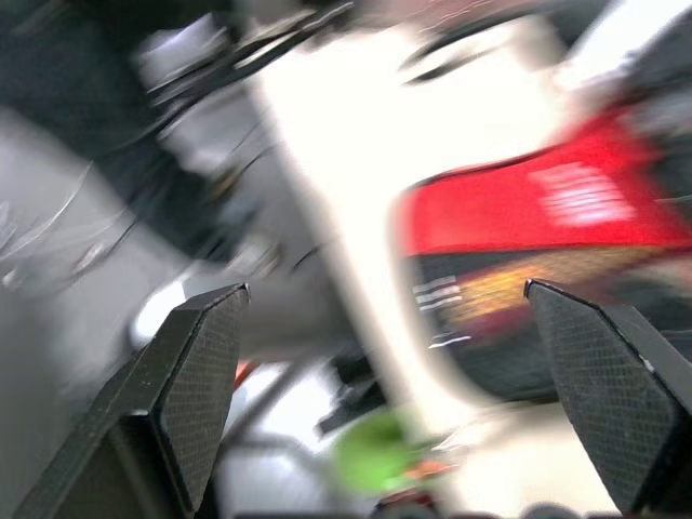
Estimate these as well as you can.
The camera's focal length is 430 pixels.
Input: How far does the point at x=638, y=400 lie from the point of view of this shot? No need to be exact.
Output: 7 cm
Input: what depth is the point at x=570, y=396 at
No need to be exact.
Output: 9 cm
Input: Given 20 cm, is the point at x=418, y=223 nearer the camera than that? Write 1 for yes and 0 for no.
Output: 0
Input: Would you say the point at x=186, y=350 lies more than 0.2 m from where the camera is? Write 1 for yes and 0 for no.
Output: 0
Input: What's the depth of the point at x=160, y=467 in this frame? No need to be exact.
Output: 6 cm
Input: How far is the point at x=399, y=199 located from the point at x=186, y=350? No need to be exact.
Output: 21 cm
